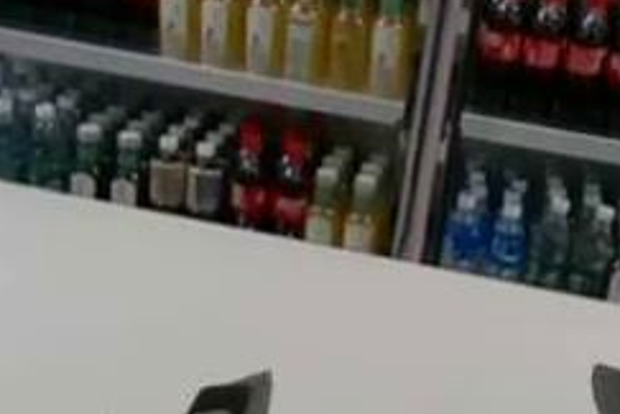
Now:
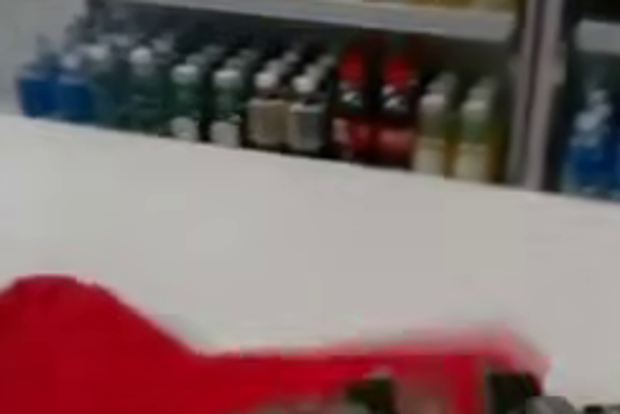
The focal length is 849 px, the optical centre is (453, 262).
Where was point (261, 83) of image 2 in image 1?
[163, 145]
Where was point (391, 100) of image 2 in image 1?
[287, 170]
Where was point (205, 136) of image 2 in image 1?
[103, 193]
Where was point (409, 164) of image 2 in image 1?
[301, 232]
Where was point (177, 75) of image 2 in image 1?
[80, 133]
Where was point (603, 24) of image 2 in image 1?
[483, 115]
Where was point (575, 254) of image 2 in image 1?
[448, 315]
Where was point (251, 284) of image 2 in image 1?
[183, 328]
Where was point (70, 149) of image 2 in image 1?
[13, 205]
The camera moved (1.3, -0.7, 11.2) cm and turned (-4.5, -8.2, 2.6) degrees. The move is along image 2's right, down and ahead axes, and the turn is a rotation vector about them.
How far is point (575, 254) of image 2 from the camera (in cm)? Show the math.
Same point in image 1: (448, 315)
Lens distortion: small
Corrected for the turn = (448, 315) rotated by (4.5, 8.2, -2.6) degrees = (571, 246)
Disparity in y = 246 − 254 = -8 px, too small to triangulate
Depth ≈ 48.4 cm
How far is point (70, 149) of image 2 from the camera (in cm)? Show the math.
Same point in image 1: (13, 205)
Lens distortion: small
Corrected for the turn = (13, 205) rotated by (4.5, 8.2, -2.6) degrees = (151, 159)
Disparity in x = 151 − 70 = 81 px
Pixels from centre = 151 − 453 = -302 px
Depth = (focal length × move right − pixels from centre × move ahead) ÷ disparity = (849 × 1.3 − (-302) × 11.2) ÷ 81 = (1103.7 − (-3382.4)) ÷ 81 = 4486.1 ÷ 81 = 55.4 cm
